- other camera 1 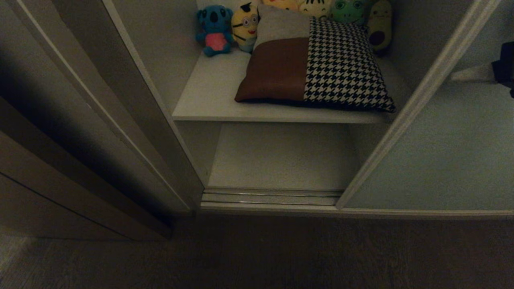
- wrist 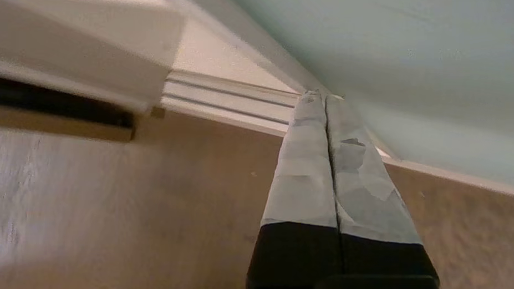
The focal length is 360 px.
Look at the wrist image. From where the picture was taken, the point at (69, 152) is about 119.3 cm away.
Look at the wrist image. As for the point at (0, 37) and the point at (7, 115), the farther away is the point at (7, 115).
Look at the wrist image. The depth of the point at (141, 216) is 105.6 cm.
